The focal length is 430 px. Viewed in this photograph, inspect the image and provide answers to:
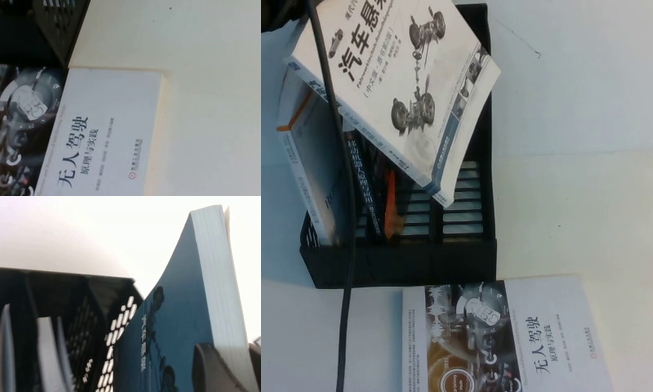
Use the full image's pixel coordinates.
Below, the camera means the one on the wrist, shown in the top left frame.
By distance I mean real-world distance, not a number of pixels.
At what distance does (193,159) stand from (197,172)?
1.4cm

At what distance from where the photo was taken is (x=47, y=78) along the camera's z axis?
0.47 m

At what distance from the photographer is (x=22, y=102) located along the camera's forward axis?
0.46 metres

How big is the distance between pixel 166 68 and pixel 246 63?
0.276ft

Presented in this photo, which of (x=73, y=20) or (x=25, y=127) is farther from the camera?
(x=73, y=20)

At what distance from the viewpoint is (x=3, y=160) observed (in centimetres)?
42.8

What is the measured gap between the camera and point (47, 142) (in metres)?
0.43

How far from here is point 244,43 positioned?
45.3 cm

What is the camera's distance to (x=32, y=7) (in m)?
0.41

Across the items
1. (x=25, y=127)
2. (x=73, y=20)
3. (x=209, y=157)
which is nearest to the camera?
(x=209, y=157)

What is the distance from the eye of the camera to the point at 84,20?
510 mm

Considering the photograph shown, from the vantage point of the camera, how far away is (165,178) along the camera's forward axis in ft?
1.30

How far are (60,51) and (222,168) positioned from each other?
0.690 feet

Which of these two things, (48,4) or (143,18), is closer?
(48,4)

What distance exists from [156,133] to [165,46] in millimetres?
106

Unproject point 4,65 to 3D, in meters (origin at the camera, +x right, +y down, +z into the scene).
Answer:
(-0.139, -0.036, 0.486)

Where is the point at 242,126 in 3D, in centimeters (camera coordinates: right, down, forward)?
(10.8, 2.8, 40.7)
